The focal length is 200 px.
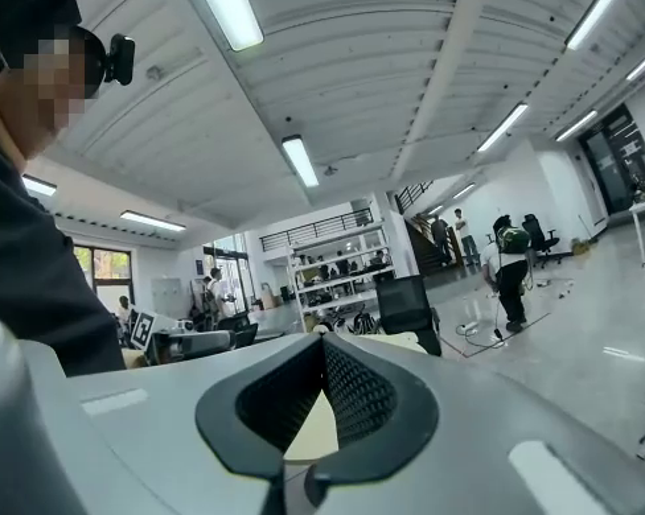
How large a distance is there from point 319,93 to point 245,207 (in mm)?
2824

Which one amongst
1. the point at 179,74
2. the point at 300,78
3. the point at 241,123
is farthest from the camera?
the point at 241,123

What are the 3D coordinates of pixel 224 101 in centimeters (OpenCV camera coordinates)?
(-89.9, -139.1, 136.7)

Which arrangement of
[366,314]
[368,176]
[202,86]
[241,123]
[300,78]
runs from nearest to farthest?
[202,86], [300,78], [241,123], [366,314], [368,176]

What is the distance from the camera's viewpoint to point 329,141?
2.434m

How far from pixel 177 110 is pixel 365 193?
358.7 cm

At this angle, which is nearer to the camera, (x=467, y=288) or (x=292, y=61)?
(x=292, y=61)

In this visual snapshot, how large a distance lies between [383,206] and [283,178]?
213.4cm

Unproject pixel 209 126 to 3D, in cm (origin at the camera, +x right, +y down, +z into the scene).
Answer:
(-115.4, -130.5, 159.7)

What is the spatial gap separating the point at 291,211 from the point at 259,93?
9.260 ft

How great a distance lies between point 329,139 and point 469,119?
236.1 cm

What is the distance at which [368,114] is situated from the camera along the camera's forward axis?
6.605 ft

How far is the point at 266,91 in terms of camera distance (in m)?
1.411

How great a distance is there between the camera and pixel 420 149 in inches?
122.37

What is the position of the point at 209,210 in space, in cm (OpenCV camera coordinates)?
(-219.8, -87.6, 348.9)

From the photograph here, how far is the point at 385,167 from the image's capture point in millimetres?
3542

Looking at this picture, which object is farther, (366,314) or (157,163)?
(366,314)

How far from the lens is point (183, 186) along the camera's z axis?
2490 millimetres

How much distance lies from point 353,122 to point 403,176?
91.92 inches

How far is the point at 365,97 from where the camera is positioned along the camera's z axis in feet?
5.665

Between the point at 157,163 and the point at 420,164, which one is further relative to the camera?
the point at 420,164

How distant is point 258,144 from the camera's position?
212.8 cm

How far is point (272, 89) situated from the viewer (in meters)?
1.402
